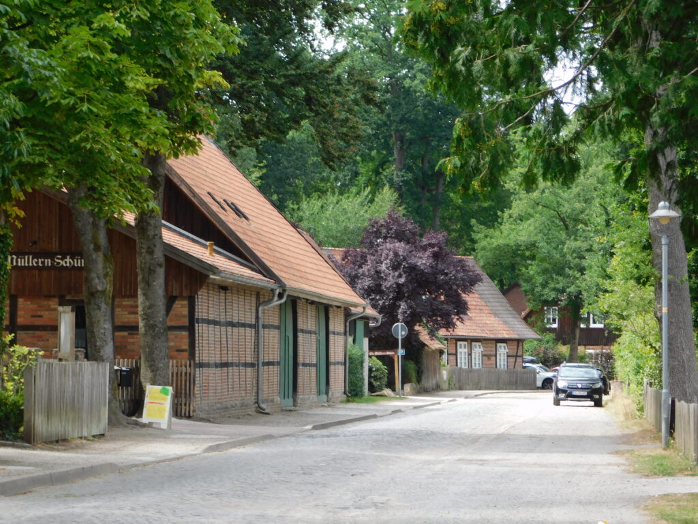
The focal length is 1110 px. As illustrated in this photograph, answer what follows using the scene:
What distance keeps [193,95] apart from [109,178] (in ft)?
9.29

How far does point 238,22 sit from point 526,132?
10.2m

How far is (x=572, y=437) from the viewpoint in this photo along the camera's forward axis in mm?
22719

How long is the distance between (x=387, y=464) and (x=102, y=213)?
19.1 feet

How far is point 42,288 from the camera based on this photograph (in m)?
25.3

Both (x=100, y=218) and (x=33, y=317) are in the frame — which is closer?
(x=100, y=218)

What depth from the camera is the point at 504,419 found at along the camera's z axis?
2981cm

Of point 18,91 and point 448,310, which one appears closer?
point 18,91

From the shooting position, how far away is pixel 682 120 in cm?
1138

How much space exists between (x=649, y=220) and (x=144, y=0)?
11335 mm

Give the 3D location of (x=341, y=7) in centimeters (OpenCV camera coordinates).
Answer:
(-15, -528, 2302)

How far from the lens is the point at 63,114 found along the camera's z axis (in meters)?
14.7

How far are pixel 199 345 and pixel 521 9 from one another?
15.0 meters

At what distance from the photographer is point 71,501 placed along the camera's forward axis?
11.1 m

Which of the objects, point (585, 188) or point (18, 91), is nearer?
point (18, 91)

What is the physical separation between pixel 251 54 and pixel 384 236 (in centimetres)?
2885

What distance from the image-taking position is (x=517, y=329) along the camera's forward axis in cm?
6825

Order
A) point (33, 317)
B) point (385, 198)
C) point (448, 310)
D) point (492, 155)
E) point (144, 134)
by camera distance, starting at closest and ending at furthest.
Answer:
point (492, 155) < point (144, 134) < point (33, 317) < point (448, 310) < point (385, 198)

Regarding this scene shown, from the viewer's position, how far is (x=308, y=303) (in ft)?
109

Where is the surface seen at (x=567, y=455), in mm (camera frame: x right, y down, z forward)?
(3553, 3143, 17984)

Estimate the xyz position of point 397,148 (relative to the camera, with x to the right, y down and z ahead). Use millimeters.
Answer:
(3387, -7999, 77938)

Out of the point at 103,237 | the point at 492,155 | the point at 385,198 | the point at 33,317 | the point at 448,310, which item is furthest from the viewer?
the point at 385,198

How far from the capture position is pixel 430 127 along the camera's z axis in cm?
7588
